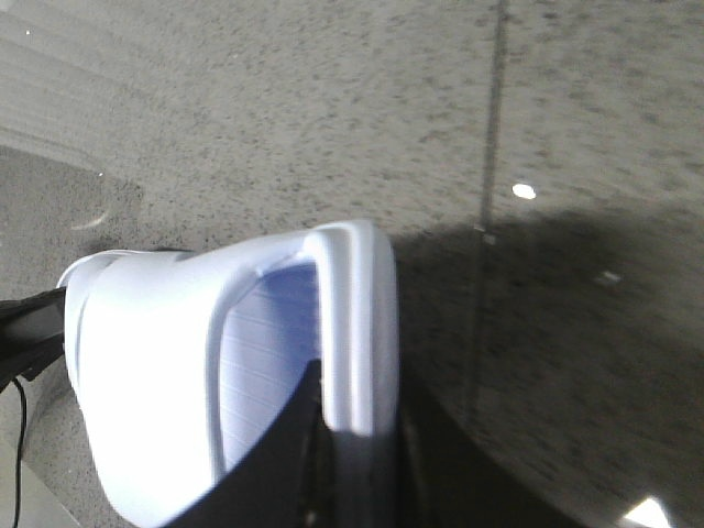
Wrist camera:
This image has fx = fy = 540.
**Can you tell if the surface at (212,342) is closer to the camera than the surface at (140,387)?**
Yep.

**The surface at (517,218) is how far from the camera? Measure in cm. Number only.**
19.0

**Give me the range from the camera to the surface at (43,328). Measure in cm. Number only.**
36.2

